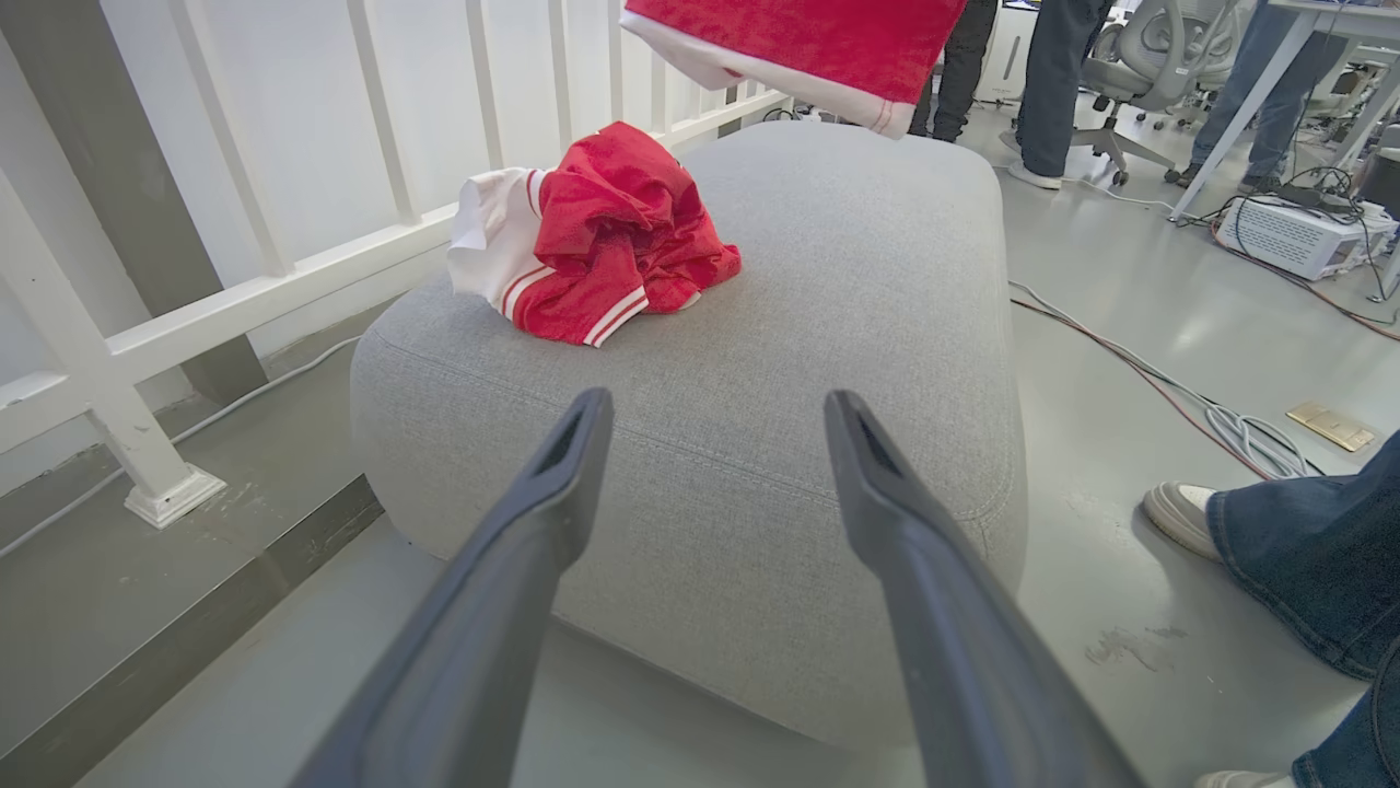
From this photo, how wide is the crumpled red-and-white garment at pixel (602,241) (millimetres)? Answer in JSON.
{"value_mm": 112}

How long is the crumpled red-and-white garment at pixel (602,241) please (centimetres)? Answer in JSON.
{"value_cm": 19}

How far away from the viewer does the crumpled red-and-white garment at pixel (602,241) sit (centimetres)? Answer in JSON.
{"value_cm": 38}

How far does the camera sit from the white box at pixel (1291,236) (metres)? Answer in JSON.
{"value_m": 1.60}

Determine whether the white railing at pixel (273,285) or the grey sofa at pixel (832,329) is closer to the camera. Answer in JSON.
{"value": "grey sofa"}

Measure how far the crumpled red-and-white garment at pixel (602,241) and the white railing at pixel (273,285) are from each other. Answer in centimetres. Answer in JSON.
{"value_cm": 49}

